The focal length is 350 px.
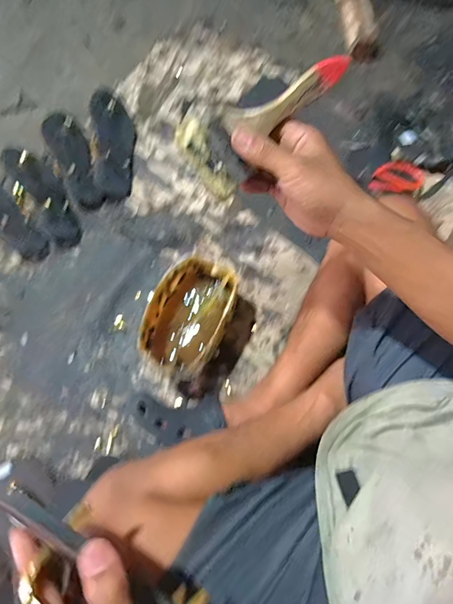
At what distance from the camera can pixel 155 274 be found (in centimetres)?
69.7

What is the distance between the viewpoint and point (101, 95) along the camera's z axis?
28.88 inches

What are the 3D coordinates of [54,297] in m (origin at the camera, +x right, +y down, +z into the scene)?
(-0.332, -0.008, 0.678)

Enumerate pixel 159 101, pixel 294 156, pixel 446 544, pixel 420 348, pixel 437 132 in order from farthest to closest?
pixel 159 101
pixel 437 132
pixel 420 348
pixel 294 156
pixel 446 544

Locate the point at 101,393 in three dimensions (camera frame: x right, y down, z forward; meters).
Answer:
(-0.222, 0.163, 0.624)

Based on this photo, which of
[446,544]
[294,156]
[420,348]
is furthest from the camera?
[420,348]

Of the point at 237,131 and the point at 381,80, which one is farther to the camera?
the point at 381,80

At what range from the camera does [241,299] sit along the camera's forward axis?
681 millimetres

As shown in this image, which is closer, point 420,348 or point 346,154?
point 420,348

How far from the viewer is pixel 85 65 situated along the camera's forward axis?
879 mm

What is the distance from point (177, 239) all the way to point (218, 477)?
17.82 inches

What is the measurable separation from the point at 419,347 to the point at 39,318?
0.637 meters

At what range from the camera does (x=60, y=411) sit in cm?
61.7

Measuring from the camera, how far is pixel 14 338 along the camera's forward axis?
26.12 inches

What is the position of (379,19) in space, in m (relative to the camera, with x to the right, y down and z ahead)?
(0.357, -0.659, 0.820)

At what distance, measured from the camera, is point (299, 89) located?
0.315 meters

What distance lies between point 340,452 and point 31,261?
2.125ft

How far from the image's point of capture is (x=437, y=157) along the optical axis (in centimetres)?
69.2

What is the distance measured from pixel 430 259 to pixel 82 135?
2.486 ft

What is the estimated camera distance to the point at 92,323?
26.03 inches

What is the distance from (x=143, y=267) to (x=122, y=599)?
542mm

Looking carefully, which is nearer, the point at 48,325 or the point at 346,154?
the point at 48,325

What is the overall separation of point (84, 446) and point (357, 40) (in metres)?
0.981
